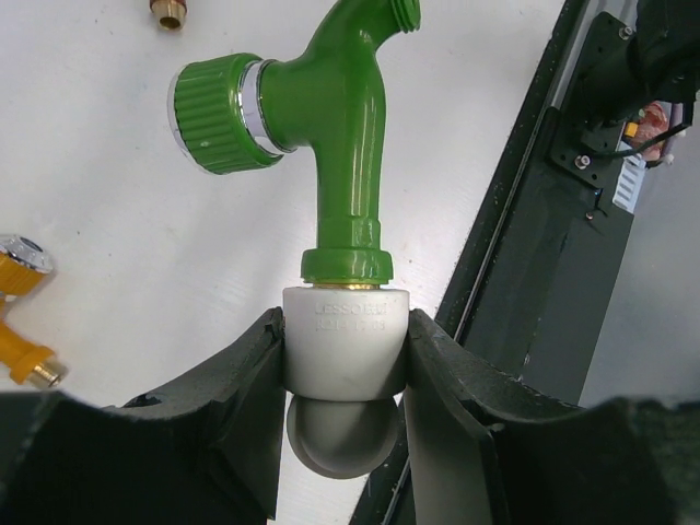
The span of the stubby white fitting at pixel (343, 334) from edge to edge is 3.3 cm.
Taking its longest dimension, the stubby white fitting at pixel (343, 334) measures about 5.3 cm.
The stubby white fitting at pixel (343, 334) and the green faucet at pixel (244, 109) sit about 7.6 cm from each other.
